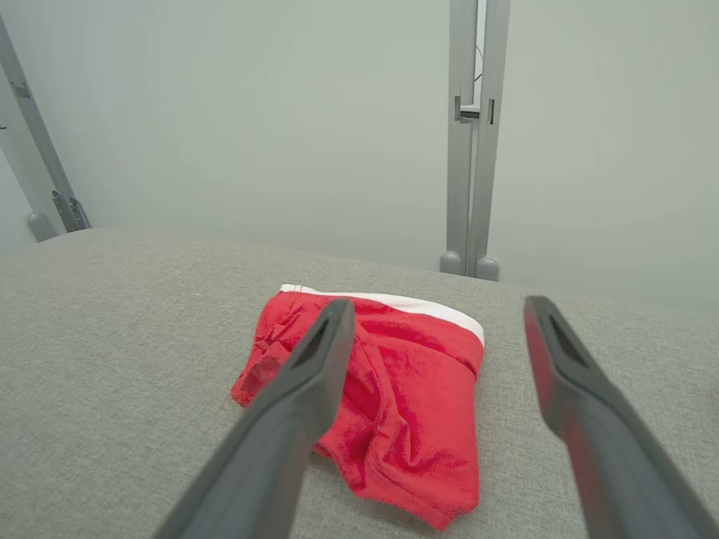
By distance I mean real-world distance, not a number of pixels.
### Next, the distance between the spot at (x=166, y=260) and the spot at (x=2, y=259).
9.4 inches

### Estimate depth: the spot at (x=73, y=164).
44.5 inches

### Which is more close to camera, the spot at (x=166, y=260) or the spot at (x=41, y=179)?
The spot at (x=166, y=260)

### I'm wondering how far the spot at (x=190, y=137) is from the spot at (x=41, y=179).
17.5 inches

### Compare the depth of the spot at (x=200, y=103) and the spot at (x=568, y=76). Which is farther?
The spot at (x=200, y=103)

### Measure the spot at (x=73, y=164) to the spot at (x=568, y=76), straight line.
44.7 inches

